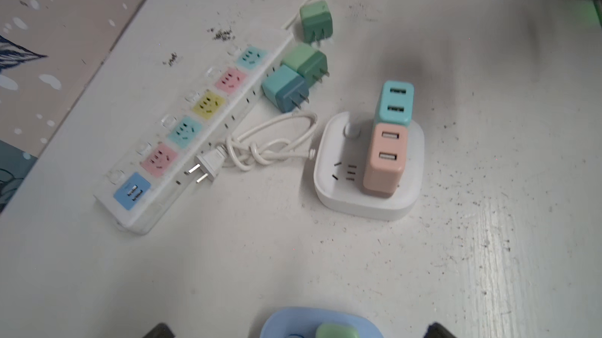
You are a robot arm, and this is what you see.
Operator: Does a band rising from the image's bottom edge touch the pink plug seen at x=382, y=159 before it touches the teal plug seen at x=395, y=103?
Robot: yes
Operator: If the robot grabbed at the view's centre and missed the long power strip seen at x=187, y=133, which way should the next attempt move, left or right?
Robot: left
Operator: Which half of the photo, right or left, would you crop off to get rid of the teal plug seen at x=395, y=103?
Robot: right
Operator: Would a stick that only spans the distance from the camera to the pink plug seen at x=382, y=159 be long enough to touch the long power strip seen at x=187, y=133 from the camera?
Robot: no
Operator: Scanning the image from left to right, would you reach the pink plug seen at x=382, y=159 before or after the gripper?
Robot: after
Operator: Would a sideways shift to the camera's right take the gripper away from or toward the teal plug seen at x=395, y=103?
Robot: toward
